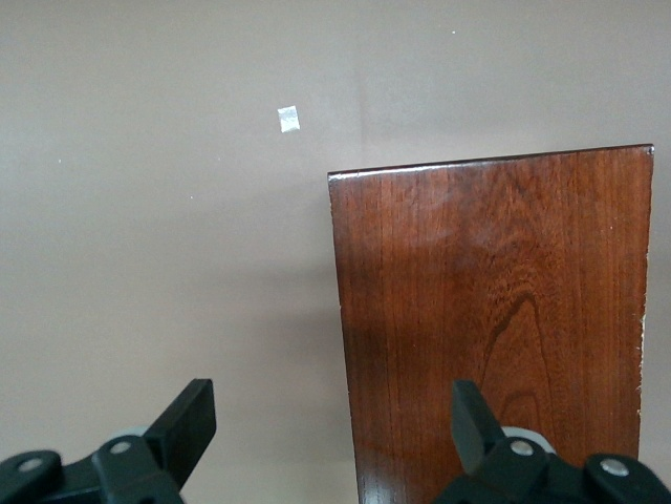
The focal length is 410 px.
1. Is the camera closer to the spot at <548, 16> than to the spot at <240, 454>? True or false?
true
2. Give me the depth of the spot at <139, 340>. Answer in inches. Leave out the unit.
23.0
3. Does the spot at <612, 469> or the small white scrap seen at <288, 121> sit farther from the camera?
small white scrap seen at <288, 121>
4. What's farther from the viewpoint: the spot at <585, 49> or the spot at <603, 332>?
spot at <585, 49>
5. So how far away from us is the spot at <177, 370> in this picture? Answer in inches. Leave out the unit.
23.3
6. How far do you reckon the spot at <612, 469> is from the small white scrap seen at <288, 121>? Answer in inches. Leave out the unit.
19.6
